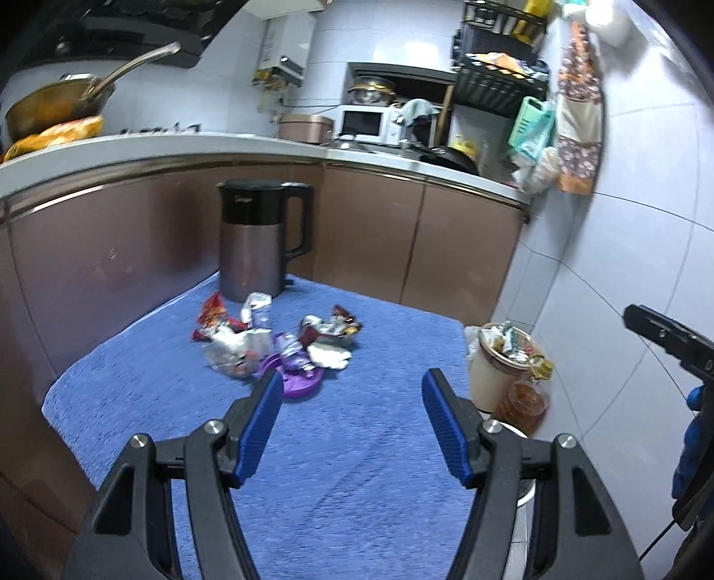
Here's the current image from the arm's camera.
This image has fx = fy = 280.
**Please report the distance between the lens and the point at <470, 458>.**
~6.5 cm

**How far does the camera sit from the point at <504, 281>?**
~111.3 cm

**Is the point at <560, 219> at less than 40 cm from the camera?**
No

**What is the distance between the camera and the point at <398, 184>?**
~107.3 cm

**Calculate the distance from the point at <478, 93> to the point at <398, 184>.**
~73.9 cm

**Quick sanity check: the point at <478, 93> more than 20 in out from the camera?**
Yes

